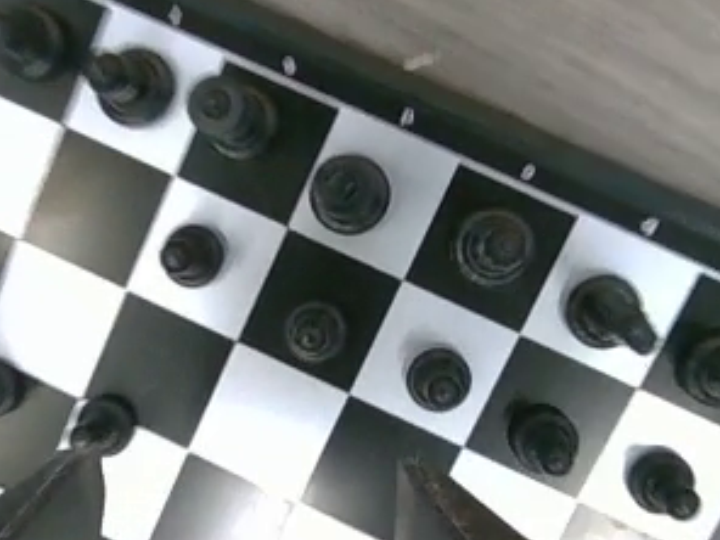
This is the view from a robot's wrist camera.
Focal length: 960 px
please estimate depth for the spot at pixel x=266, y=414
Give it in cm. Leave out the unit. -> 24.0
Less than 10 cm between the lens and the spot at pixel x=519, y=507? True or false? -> False.
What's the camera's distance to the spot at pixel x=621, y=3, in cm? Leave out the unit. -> 25.0
